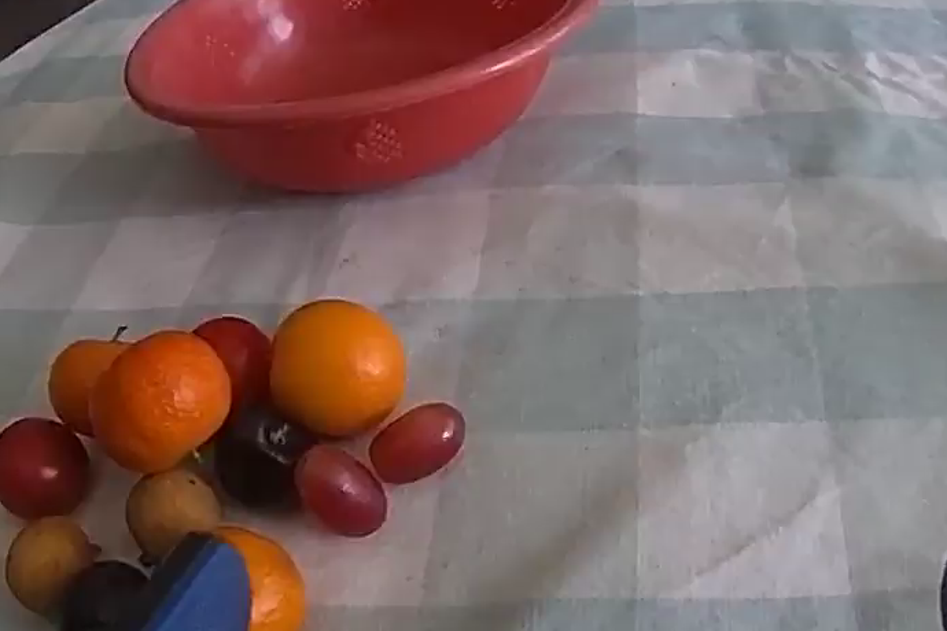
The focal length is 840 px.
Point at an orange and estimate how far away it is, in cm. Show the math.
Location: (334, 353)
Opposite edges: (270, 362), (406, 374)
Size in the image = √((406 − 270)² + (374 − 362)²) = 137 px
Actual size ≈ 3.8 cm
Distance from the camera = focal length × actual size / size in the image = 840 × 3.8 / 137 = 23.3 cm
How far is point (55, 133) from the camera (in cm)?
37.3
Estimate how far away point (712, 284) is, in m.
0.27
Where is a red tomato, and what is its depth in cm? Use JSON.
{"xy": [37, 471], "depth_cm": 20.3}
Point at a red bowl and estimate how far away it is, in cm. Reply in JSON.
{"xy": [372, 55], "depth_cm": 39.2}
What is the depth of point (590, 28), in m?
0.41
